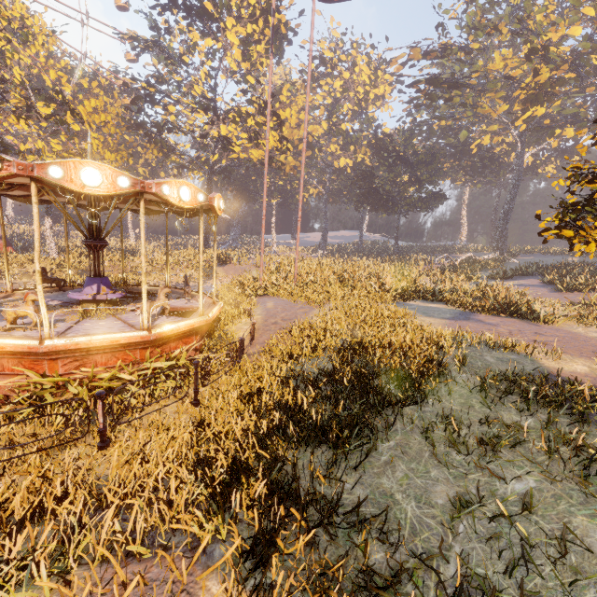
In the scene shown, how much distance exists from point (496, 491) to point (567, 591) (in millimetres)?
1266

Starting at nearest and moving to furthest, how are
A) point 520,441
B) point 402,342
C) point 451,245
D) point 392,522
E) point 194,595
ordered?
point 194,595
point 392,522
point 520,441
point 402,342
point 451,245

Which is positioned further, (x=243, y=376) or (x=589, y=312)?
(x=589, y=312)

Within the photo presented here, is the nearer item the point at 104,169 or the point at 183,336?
the point at 104,169

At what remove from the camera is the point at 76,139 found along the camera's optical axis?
25328mm

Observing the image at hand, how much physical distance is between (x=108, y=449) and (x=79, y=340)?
2439 millimetres

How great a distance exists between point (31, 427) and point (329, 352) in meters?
7.16

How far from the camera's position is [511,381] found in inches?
247

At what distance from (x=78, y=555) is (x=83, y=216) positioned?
61729 mm

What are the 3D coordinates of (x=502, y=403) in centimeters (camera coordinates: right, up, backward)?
(369, -190, -540)

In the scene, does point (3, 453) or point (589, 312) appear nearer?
point (3, 453)

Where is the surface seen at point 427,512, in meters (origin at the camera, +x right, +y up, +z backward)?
(1.69, -2.80, -3.91)

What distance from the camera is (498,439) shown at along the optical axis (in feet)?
15.8

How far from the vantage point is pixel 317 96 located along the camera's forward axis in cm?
5156

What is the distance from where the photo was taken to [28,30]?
21.9m

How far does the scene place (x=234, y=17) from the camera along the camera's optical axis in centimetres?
3206

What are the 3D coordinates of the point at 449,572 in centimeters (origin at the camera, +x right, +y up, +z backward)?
(167, -303, -330)

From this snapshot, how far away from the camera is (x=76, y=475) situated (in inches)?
206

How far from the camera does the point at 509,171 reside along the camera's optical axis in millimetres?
44000

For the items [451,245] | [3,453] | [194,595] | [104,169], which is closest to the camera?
[194,595]

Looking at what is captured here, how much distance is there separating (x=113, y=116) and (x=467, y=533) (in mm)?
34323

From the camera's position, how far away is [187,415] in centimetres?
713

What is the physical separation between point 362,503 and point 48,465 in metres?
5.14
